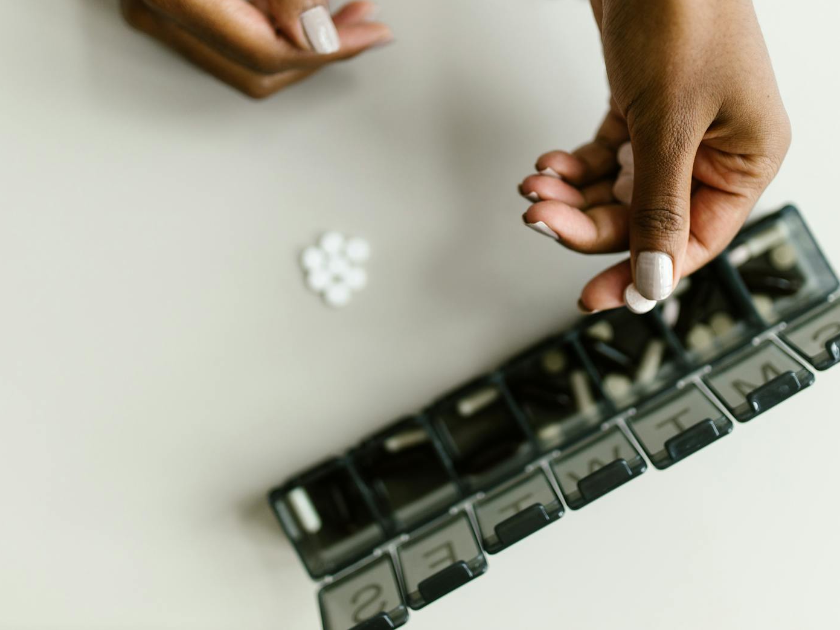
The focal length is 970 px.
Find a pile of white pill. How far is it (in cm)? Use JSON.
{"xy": [335, 267], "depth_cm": 34.2}
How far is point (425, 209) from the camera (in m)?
0.349
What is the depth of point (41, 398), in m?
0.344
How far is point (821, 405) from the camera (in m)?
0.344
